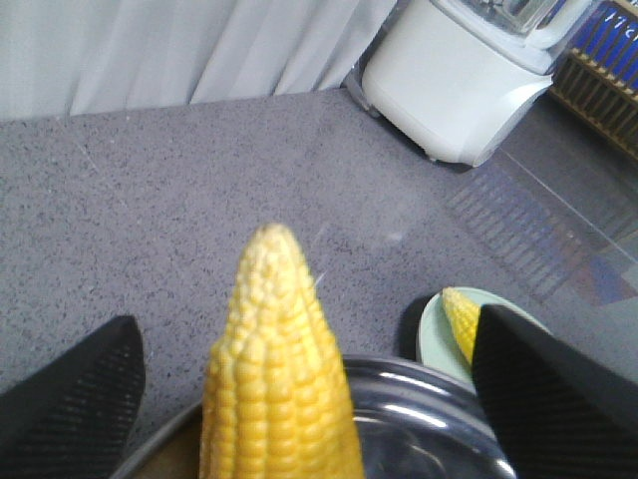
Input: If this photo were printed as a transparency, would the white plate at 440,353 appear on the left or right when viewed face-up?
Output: Right.
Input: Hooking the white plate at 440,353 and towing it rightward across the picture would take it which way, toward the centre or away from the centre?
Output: Away from the centre.
